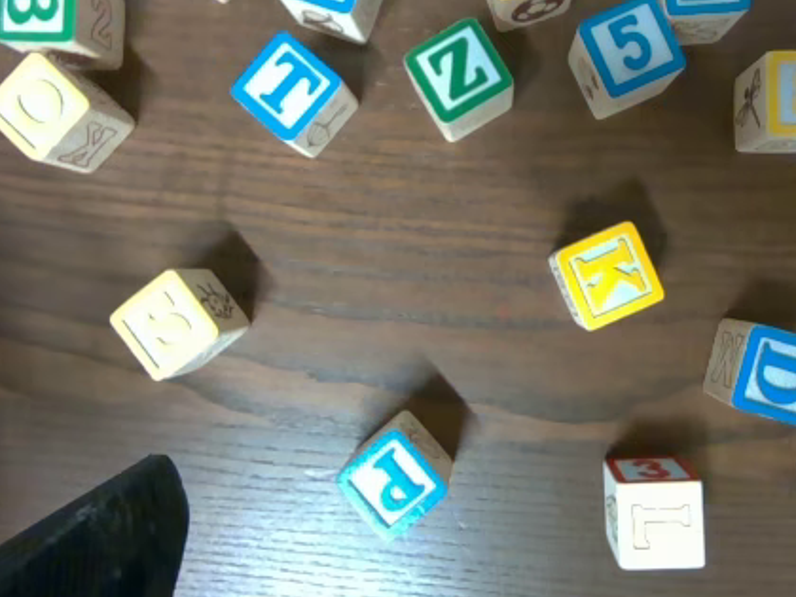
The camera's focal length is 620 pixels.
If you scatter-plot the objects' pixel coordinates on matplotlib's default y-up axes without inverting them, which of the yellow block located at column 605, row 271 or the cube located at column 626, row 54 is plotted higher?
the yellow block
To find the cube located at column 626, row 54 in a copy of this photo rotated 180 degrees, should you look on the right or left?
left
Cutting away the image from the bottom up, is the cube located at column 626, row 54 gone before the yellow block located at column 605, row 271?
no
